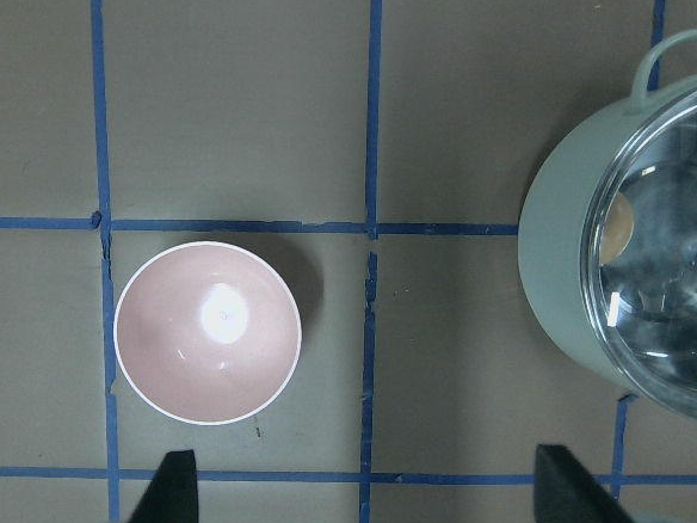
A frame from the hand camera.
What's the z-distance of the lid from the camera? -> 45.4 cm
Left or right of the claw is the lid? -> Right
